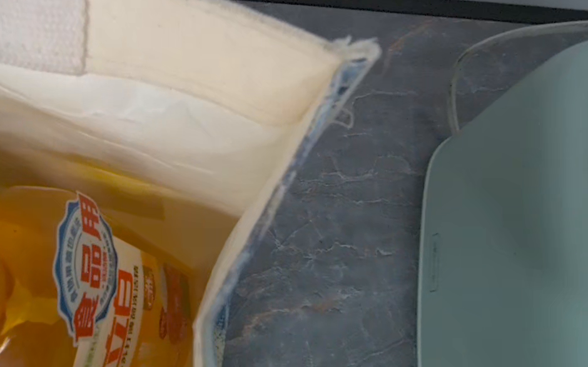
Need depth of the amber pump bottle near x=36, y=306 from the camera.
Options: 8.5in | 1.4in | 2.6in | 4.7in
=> 4.7in
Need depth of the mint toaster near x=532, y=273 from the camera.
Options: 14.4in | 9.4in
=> 9.4in
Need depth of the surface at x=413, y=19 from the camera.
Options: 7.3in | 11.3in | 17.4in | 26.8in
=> 17.4in
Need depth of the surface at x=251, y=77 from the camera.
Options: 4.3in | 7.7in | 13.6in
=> 4.3in
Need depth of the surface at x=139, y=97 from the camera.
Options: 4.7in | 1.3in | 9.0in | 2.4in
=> 4.7in
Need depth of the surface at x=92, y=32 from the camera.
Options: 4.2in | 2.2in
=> 4.2in
